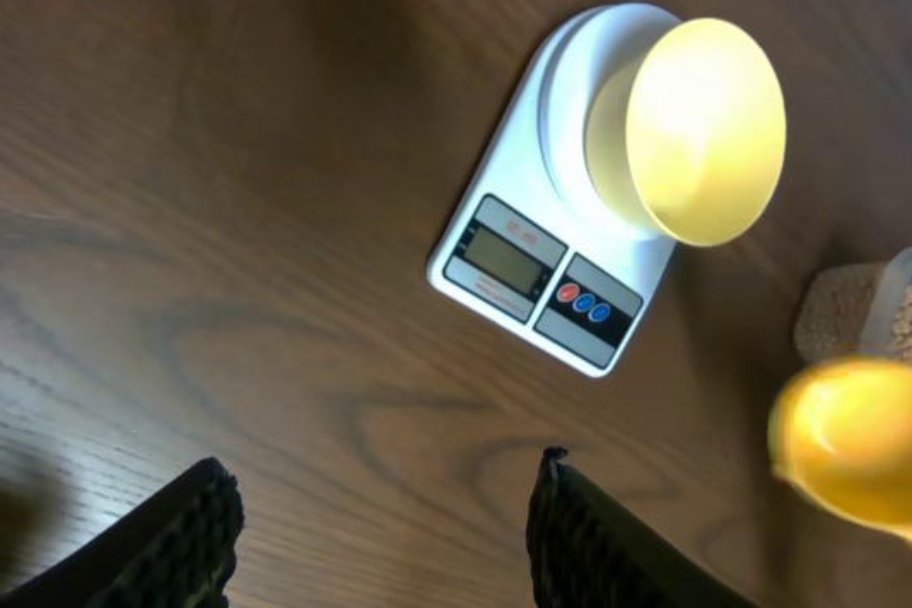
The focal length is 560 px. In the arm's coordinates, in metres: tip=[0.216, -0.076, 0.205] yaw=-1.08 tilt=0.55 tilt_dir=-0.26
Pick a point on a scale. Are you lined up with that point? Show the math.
Scale: pixel (542, 260)
Going straight down, the gripper lands at: (227, 340)
Error right in the image ~ 0.182 m
Error up in the image ~ 0.045 m
Image right, in the arm's axes = (cos(yaw), sin(yaw)) = (cos(-1.08), sin(-1.08)) = (0.471, -0.882)
Image up, in the arm's axes = (-sin(yaw), cos(yaw)) = (0.882, 0.471)
Move = error right * image right + error up * image up = 0.182 * (0.471, -0.882) + 0.045 * (0.882, 0.471) = (0.125, -0.139) m
New position = tip + move = (0.216, -0.076) + (0.125, -0.139) = (0.341, -0.215) m
Distance to move = sqrt(0.125**2 + (-0.139)**2) = 0.187 m
Lined up (within 0.02 m)? 0.187 >= 0.02, so no
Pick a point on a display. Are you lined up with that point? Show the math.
Display: pixel (492, 255)
Going straight down, the gripper lands at: (227, 340)
Error right in the image ~ 0.148 m
Error up in the image ~ 0.048 m
Image right, in the arm's axes = (cos(yaw), sin(yaw)) = (cos(-1.08), sin(-1.08)) = (0.471, -0.882)
Image up, in the arm's axes = (-sin(yaw), cos(yaw)) = (0.882, 0.471)
Move = error right * image right + error up * image up = 0.148 * (0.471, -0.882) + 0.048 * (0.882, 0.471) = (0.112, -0.108) m
New position = tip + move = (0.216, -0.076) + (0.112, -0.108) = (0.328, -0.184) m
Distance to move = sqrt(0.112**2 + (-0.108)**2) = 0.156 m
Lined up (within 0.02 m)? 0.156 >= 0.02, so no
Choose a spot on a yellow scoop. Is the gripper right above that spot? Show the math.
Yellow scoop: pixel (849, 434)
Going straight down, the gripper lands at: (227, 340)
Error right in the image ~ 0.212 m
Error up in the image ~ -0.024 m
Image right, in the arm's axes = (cos(yaw), sin(yaw)) = (cos(-1.08), sin(-1.08)) = (0.471, -0.882)
Image up, in the arm's axes = (-sin(yaw), cos(yaw)) = (0.882, 0.471)
Move = error right * image right + error up * image up = 0.212 * (0.471, -0.882) + (-0.024) * (0.882, 0.471) = (0.079, -0.198) m
New position = tip + move = (0.216, -0.076) + (0.079, -0.198) = (0.295, -0.274) m
Distance to move = sqrt(0.079**2 + (-0.198)**2) = 0.213 m
Lined up (within 0.02 m)? 0.213 >= 0.02, so no
